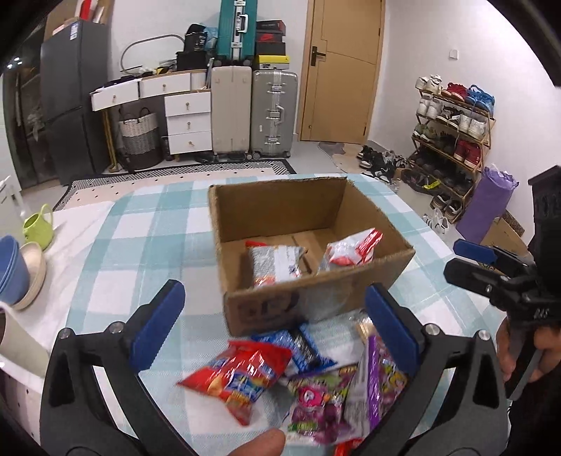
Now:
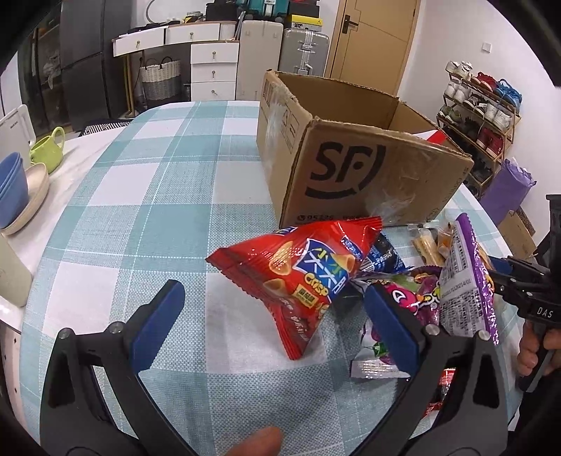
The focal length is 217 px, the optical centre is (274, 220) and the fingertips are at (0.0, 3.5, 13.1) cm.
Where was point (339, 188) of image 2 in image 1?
[267, 316]
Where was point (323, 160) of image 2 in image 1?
[245, 309]
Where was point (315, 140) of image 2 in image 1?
[232, 304]
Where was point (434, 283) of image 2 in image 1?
[349, 381]
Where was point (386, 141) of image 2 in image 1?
[295, 288]
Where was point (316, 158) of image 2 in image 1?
[239, 311]
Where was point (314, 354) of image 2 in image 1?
[258, 423]
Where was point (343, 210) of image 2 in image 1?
[278, 323]
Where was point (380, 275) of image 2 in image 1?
[302, 376]
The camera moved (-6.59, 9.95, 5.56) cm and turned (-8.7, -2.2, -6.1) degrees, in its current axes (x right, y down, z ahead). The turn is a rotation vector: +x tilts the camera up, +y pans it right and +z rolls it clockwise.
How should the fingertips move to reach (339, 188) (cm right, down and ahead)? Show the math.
Match in image 1: (267, 316)
Lens distortion: too large to triangulate
Estimated depth ≈ 18.2 cm
Right of the camera ≈ 5.7 cm
Down from the camera ≈ -2.8 cm
Offset = (right, down, depth) − fingertips = (5.7, -2.8, 18.2) − (0.0, 3.5, 13.1) = (5.7, -6.3, 5.1) cm
Is that point where the fingertips would close? no
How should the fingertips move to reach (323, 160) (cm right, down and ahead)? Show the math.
Match in image 1: (245, 309)
Lens distortion: too large to triangulate
Estimated depth ≈ 15.6 cm
Right of the camera ≈ 3.7 cm
Down from the camera ≈ -4.5 cm
Offset = (right, down, depth) − fingertips = (3.7, -4.5, 15.6) − (0.0, 3.5, 13.1) = (3.7, -8.0, 2.5) cm
Is that point where the fingertips would close? no
